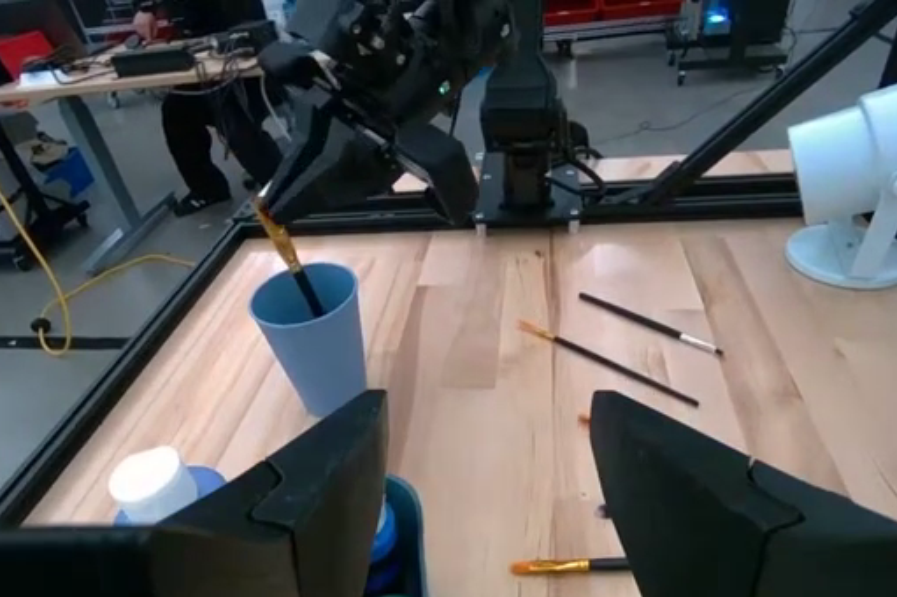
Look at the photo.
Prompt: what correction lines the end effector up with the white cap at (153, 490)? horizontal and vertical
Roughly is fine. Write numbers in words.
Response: left twelve centimetres and down eight centimetres

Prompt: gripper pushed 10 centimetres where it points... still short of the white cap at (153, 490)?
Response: no

